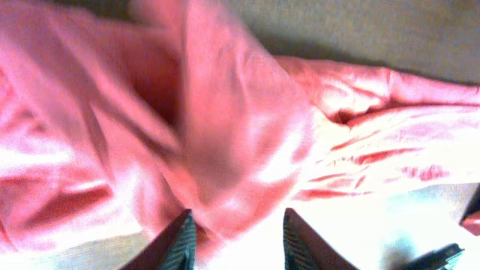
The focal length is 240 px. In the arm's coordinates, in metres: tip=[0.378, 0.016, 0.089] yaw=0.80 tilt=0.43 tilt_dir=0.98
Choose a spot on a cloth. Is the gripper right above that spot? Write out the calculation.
Cloth: pixel (163, 121)
Where the gripper would land: (196, 154)
Error right in the picture ≈ -0.015 m
Error up in the picture ≈ 0.018 m
Picture right, in the arm's axes = (cos(yaw), sin(yaw)) = (cos(0.80), sin(0.80)) = (0.697, 0.717)
Picture up, in the arm's axes = (-sin(yaw), cos(yaw)) = (-0.717, 0.697)
Move = error right × picture right + error up × picture up = -0.015 × (0.697, 0.717) + 0.018 × (-0.717, 0.697) = (-0.023, 0.002) m
Goal = tip + move = (0.378, 0.016) + (-0.023, 0.002) = (0.355, 0.018) m
Length of the move = √((-0.023)² + 0.002²) = 0.023 m
Lined up (within 0.02 m)? 0.023 ≥ 0.02, so no
